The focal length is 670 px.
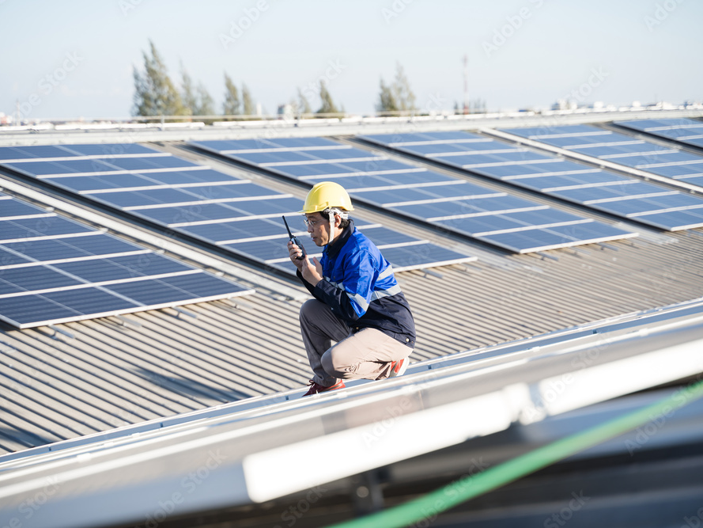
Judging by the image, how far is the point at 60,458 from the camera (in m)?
3.83

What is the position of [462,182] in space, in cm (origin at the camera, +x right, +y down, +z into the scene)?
(356, -262, 2142)

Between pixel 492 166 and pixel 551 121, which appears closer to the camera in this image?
pixel 492 166

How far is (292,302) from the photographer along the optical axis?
13115mm

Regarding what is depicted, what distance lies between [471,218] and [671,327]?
13.9m

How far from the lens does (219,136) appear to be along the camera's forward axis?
23.0 m

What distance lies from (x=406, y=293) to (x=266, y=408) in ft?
31.2

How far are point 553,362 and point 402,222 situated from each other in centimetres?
1378

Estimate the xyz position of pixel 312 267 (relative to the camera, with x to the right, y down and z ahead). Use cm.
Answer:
(-36, 3, 611)

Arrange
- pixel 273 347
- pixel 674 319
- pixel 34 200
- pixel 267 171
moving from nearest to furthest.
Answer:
pixel 674 319 → pixel 273 347 → pixel 34 200 → pixel 267 171

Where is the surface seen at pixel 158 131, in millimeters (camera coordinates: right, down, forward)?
(-6520, -4464, 22427)

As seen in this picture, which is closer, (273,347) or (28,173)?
(273,347)

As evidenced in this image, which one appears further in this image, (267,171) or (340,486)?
(267,171)

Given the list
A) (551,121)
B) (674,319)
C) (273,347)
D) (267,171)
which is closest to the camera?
(674,319)

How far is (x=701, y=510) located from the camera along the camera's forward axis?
113 inches

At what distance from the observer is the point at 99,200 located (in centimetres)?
1567

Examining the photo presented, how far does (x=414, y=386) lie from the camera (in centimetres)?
401

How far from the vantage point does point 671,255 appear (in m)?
18.2

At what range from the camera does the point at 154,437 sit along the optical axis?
3990 mm

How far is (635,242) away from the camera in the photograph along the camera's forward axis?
1892cm

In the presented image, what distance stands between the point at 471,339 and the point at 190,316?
519 centimetres

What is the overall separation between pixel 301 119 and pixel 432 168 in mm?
8856

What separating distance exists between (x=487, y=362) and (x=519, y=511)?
210cm
